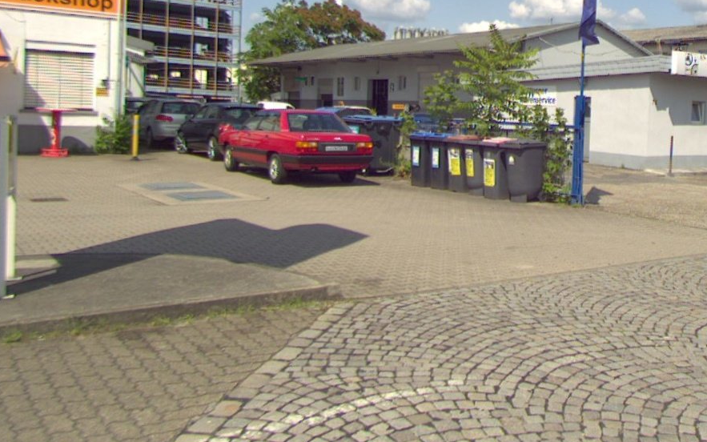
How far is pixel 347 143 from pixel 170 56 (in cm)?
6710

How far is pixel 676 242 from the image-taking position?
9.14 metres

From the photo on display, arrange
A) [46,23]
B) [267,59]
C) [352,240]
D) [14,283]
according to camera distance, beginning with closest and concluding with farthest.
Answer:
1. [14,283]
2. [352,240]
3. [46,23]
4. [267,59]

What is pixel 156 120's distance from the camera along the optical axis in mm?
24286

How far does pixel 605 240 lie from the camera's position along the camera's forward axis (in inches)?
368

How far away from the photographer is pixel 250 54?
74.1 meters

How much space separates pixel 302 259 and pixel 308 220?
311cm

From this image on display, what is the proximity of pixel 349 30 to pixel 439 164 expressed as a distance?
203 ft

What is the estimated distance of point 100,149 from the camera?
21.7m

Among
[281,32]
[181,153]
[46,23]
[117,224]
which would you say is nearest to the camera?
[117,224]

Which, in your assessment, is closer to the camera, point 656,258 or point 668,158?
point 656,258

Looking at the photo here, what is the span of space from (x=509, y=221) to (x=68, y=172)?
9.89 meters

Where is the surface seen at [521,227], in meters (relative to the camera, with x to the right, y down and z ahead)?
(2.24, 0.10, 10.49)

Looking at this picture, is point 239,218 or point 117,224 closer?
point 117,224

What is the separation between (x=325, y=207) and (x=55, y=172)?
23.2ft

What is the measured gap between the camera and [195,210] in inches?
475

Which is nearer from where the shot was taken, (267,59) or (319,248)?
(319,248)

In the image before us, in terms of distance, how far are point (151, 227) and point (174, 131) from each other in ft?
47.7

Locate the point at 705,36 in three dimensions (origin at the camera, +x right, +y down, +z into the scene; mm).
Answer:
(23721, -11902, 49892)

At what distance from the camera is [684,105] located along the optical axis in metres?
21.8

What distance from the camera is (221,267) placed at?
22.5 ft

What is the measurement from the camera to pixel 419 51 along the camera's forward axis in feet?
155

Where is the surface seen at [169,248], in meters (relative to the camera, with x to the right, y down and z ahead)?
(-1.80, 0.25, 8.61)
